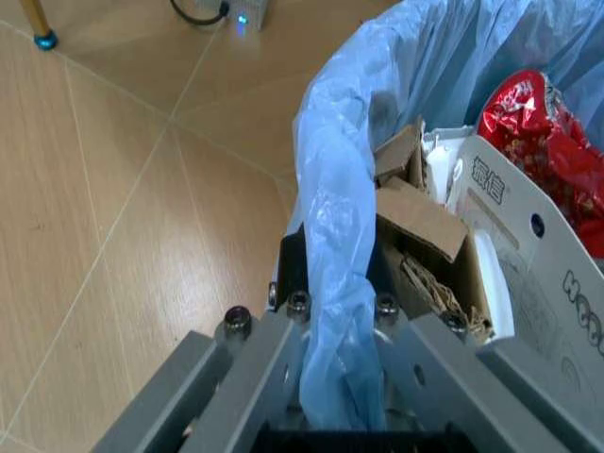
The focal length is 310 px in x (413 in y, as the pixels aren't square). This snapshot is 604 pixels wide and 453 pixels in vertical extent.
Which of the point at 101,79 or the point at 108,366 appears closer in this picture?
the point at 108,366

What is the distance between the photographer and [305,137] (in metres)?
0.090

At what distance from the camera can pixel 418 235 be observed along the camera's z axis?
0.096m

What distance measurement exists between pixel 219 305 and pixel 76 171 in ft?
0.892

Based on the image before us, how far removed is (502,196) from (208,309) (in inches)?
16.20

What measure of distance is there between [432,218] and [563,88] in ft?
0.379

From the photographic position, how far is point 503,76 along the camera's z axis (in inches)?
5.67

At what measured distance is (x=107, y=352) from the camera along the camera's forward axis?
0.414 m

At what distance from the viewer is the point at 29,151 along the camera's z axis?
1.530 feet

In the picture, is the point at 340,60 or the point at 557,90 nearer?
the point at 340,60

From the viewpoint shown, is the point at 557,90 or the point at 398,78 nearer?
the point at 398,78

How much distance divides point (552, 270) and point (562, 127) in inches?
2.27

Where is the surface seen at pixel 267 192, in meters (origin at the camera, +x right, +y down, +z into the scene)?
(-0.056, -0.045, 0.522)

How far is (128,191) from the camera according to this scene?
0.478m

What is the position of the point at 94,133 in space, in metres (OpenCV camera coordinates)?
(-0.333, -0.114, 0.493)

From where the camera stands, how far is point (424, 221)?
100 mm

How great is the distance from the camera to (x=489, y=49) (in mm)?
134

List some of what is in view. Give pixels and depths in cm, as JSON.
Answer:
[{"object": "white carton", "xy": [528, 255], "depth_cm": 11.0}, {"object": "red wrapper", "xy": [542, 142], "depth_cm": 12.9}, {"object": "blue bag", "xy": [330, 216], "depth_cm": 8.4}]
